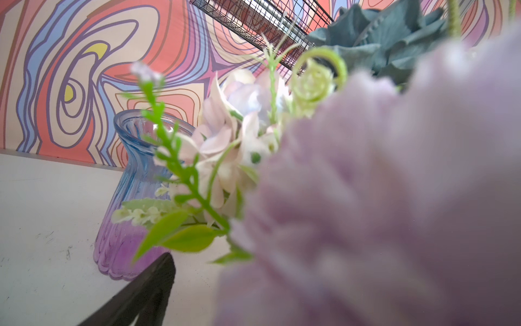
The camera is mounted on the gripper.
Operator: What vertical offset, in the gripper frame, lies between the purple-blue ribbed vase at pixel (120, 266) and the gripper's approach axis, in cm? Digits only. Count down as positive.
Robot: +15.5
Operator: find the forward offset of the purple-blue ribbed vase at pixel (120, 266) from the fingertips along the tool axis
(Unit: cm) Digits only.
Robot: 10.9
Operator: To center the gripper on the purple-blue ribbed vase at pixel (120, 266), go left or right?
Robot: left
